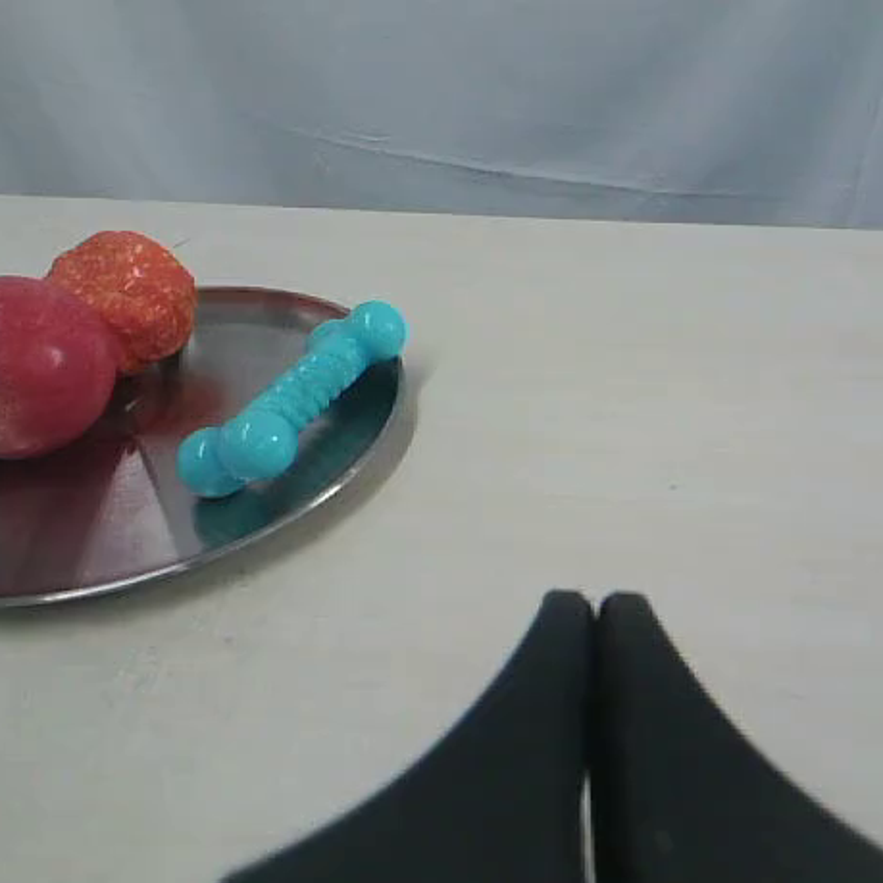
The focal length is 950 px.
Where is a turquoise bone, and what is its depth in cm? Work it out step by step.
Location: (291, 395)
Endpoints: (191, 491), (400, 315)
Size in pixels = √((400 − 191)² + (491 − 315)²) = 273 px
Actual size ≈ 13.8 cm
Distance from the camera = focal length × actual size ÷ size in pixels = 950 × 13.8 ÷ 273 = 48.0 cm
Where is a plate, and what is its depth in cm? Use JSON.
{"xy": [95, 510], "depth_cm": 41.9}
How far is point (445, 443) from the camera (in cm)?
46.0
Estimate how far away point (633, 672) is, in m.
0.09
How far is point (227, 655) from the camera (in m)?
0.35
